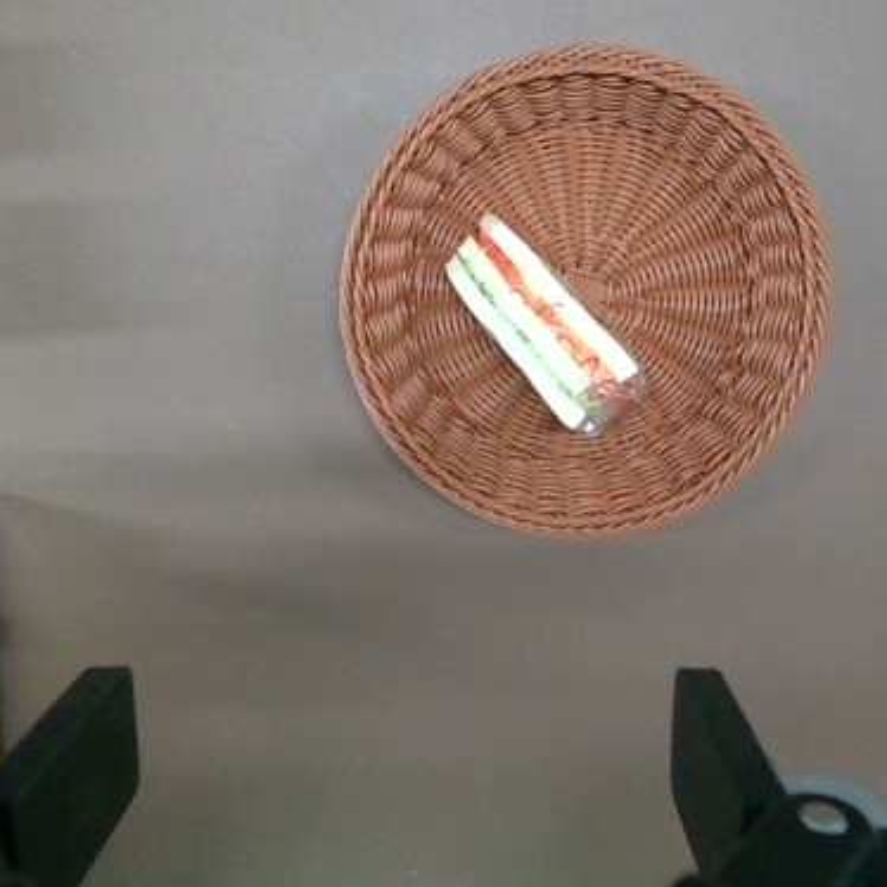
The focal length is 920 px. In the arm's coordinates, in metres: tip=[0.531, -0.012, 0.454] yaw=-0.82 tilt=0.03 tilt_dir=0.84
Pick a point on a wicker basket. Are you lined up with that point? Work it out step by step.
Wicker basket: pixel (760, 413)
Going straight down, the gripper lands at: (460, 378)
Error right in the picture ≈ 0.187 m
Error up in the picture ≈ -0.020 m
Picture right, in the arm's axes = (cos(yaw), sin(yaw)) = (cos(-0.82), sin(-0.82)) = (0.682, -0.731)
Picture up, in the arm's axes = (-sin(yaw), cos(yaw)) = (0.731, 0.682)
Move = error right · picture right + error up · picture up = 0.187 · (0.682, -0.731) + (-0.020) · (0.731, 0.682) = (0.113, -0.150) m
New position = tip + move = (0.531, -0.012) + (0.113, -0.150) = (0.644, -0.162) m
Distance to move = √(0.113² + (-0.150)²) = 0.188 m
Lined up (within 0.02 m)? 0.188 ≥ 0.02, so no
